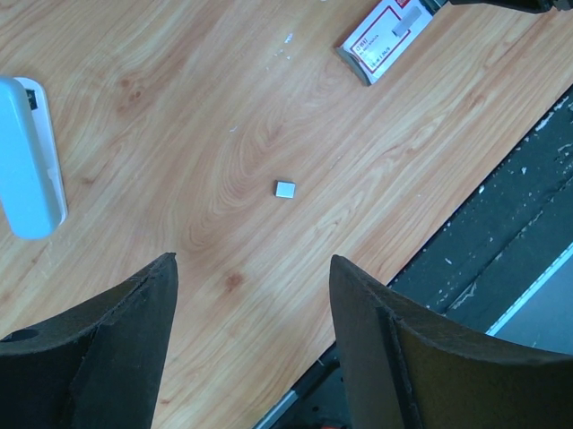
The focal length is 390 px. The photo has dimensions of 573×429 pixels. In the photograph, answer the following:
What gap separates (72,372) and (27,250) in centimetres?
27.7

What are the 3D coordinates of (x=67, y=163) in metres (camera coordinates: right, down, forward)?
(-0.162, -0.038, 0.274)

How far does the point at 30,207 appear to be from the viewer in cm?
23.7

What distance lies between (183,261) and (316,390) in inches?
7.06

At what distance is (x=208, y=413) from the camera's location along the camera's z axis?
35.4cm

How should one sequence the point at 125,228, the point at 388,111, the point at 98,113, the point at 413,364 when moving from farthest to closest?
the point at 388,111 > the point at 125,228 > the point at 98,113 > the point at 413,364

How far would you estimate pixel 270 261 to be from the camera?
332mm

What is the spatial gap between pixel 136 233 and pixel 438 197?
26.2cm

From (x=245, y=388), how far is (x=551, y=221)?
330 millimetres

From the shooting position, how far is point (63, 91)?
26.3 centimetres

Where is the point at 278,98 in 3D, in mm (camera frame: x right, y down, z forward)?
(-7, -90, 301)

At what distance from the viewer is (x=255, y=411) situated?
36.6cm

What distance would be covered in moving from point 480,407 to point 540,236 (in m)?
0.392

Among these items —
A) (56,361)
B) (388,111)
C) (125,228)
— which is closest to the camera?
(56,361)

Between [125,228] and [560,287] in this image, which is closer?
[125,228]

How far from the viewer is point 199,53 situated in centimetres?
27.9

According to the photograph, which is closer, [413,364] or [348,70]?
[413,364]

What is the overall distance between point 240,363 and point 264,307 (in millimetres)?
58

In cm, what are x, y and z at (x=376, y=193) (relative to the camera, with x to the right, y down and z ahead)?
(7.6, -1.8, 34.0)

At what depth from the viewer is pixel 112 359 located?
0.252 feet

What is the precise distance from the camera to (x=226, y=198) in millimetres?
310

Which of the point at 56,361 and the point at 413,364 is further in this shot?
the point at 413,364

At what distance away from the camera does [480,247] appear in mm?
376
